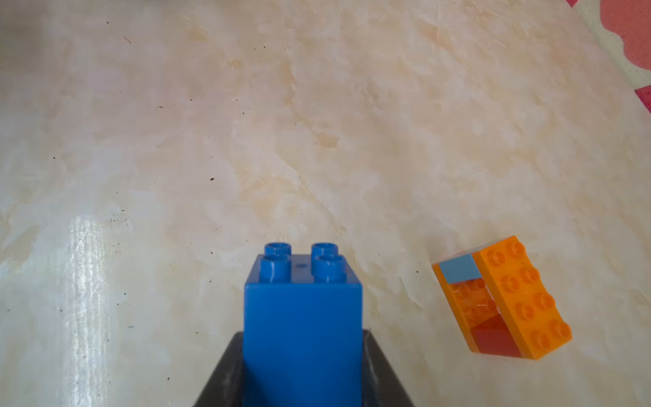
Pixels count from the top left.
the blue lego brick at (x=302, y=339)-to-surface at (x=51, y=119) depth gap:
14 cm
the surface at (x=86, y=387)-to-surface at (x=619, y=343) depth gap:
12 cm
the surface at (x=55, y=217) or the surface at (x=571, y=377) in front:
the surface at (x=55, y=217)
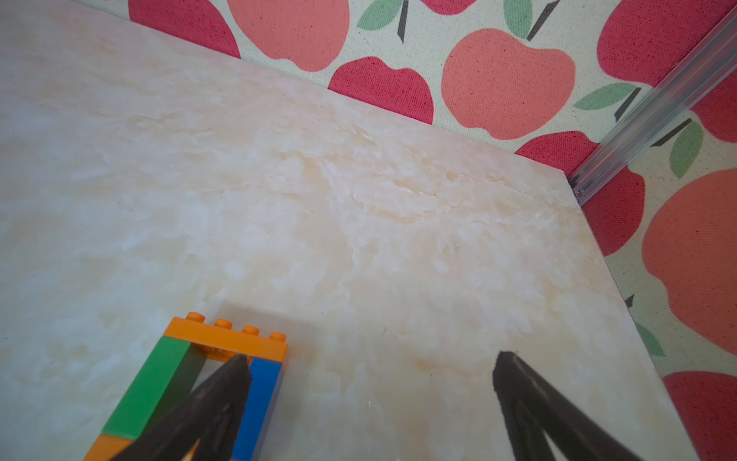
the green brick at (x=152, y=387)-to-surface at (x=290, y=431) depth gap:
2 cm
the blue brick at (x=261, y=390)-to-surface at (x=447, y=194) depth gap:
19 cm
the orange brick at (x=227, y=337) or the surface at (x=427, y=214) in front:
the orange brick at (x=227, y=337)
